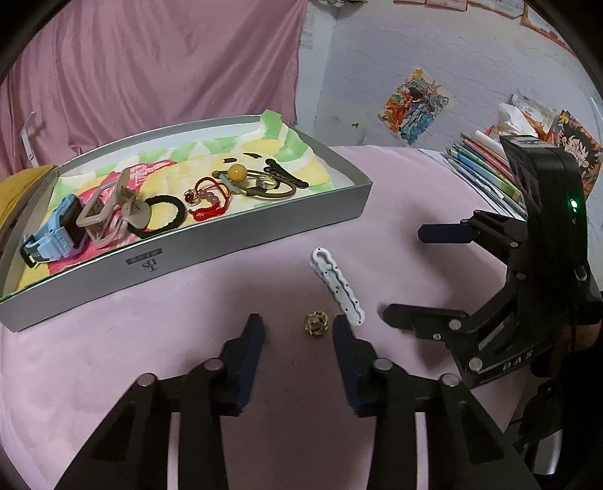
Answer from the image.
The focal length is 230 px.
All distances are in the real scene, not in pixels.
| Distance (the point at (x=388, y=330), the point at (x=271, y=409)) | 0.087 meters. |
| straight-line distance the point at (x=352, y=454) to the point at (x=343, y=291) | 0.103 meters. |
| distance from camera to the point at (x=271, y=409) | 0.098 meters. |
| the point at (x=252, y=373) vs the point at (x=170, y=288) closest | The point at (x=252, y=373). |
